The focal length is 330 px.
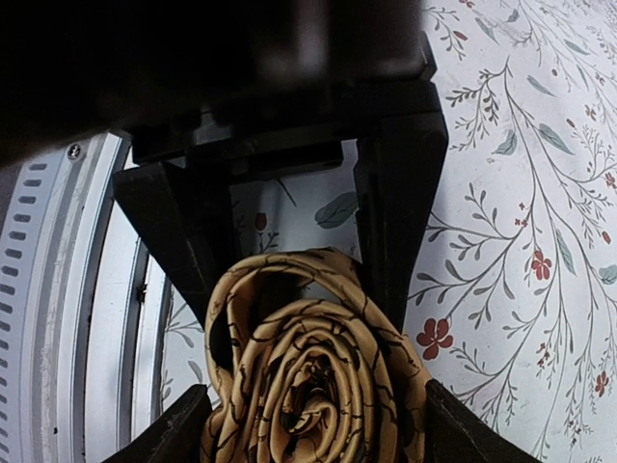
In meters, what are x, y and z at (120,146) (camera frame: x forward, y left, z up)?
(0.157, 0.105, 0.046)

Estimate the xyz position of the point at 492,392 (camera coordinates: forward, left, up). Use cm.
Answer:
(12.7, -8.7, -7.7)

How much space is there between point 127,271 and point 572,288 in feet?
0.766

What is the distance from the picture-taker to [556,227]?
0.495ft

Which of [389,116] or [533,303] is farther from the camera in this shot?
[533,303]

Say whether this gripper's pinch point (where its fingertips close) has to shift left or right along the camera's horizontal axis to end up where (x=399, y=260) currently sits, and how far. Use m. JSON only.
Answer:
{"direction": "right", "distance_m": 0.024}

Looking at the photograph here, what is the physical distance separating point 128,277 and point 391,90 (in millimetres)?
136

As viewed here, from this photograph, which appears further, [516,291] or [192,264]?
[516,291]

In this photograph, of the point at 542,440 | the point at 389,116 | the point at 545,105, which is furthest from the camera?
the point at 545,105

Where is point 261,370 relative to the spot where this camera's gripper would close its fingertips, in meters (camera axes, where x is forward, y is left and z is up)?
(-0.011, 0.014, 0.014)

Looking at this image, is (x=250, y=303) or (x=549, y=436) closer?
(x=250, y=303)

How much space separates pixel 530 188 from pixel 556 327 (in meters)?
0.078

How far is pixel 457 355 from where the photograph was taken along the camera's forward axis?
13.3cm

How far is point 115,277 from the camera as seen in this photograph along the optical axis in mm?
138

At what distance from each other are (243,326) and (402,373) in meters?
0.047

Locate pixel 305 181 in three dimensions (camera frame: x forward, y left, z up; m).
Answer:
(0.154, 0.002, 0.022)

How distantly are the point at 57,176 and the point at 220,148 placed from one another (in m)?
0.141

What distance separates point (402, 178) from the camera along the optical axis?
8.3cm

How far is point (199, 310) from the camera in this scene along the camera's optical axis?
95mm

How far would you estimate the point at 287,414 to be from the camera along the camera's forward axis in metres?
0.082

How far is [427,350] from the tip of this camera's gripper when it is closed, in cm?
6.5

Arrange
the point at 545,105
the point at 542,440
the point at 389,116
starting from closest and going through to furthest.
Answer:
the point at 389,116 → the point at 542,440 → the point at 545,105

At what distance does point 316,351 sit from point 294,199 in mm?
83

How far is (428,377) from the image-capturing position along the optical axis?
3.44 inches

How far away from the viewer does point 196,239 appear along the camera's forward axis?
9.2cm

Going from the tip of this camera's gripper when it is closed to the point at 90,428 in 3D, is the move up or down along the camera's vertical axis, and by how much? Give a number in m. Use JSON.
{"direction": "down", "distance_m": 0.046}

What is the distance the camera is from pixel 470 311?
5.45 inches
